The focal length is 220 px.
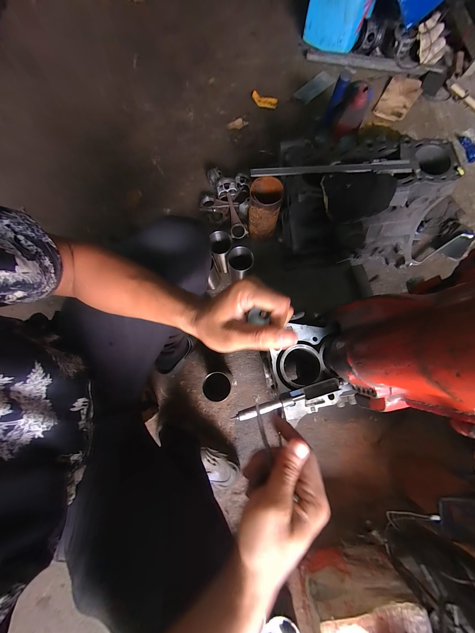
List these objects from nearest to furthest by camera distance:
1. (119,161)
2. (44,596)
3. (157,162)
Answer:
(44,596)
(157,162)
(119,161)

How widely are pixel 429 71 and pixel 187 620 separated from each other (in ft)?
5.558

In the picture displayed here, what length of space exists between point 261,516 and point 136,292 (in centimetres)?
26.5

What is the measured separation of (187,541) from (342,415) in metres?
0.518

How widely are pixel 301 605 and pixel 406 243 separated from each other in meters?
1.082

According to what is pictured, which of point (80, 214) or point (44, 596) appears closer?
point (44, 596)

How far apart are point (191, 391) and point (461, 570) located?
781 millimetres

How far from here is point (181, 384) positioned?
715 millimetres

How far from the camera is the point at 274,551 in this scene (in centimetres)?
18.1

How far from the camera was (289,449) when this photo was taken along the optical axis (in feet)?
0.676

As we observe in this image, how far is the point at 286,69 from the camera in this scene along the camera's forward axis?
0.904 metres

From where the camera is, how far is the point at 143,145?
1.024 m

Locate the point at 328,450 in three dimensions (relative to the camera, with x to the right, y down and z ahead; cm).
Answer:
(27.6, 40.8, 66.9)

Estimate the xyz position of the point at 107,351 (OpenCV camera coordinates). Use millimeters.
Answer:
(-226, 61, 383)

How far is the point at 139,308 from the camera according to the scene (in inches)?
11.47

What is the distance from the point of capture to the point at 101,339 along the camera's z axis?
1.243 feet

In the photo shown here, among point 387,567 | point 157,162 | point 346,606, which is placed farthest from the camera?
point 157,162

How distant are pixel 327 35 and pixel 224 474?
1632 millimetres

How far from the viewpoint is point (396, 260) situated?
743 mm

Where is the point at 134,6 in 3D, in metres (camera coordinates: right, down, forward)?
(-0.495, -1.492, 1.060)

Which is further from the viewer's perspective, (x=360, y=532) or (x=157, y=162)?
(x=157, y=162)

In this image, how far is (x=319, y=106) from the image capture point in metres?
0.856
